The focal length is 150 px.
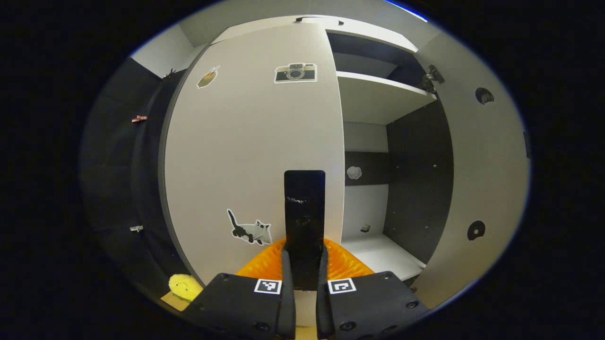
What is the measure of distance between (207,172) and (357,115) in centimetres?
40.5

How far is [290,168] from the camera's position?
156 mm

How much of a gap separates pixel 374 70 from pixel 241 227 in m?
0.551

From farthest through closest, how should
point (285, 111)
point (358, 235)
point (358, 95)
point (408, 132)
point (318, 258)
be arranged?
point (358, 235), point (408, 132), point (358, 95), point (285, 111), point (318, 258)

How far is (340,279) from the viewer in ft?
0.203

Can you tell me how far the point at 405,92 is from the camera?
21.3 cm

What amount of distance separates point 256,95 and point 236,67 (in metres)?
0.081

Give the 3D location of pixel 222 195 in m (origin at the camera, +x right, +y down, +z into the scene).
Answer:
(-0.093, 0.031, 0.159)

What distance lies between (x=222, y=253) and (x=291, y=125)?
212 millimetres

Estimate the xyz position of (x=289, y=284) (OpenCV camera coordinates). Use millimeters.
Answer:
(-7, 71, 61)

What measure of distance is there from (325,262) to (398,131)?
452 millimetres

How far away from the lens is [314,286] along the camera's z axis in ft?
0.339

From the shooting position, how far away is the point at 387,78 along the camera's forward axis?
35.0cm

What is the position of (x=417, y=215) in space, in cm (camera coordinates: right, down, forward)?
(29.6, 12.7, 29.1)

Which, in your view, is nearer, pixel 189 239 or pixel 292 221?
pixel 292 221

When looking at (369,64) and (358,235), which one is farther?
(358,235)

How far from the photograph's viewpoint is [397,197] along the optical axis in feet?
1.287

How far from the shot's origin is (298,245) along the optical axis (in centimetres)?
11.1

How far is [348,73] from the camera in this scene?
0.202 metres

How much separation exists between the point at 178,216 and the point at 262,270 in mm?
180

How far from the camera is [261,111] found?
15.6cm

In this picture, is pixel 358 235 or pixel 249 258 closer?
pixel 249 258

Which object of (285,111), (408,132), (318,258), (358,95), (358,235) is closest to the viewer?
(318,258)
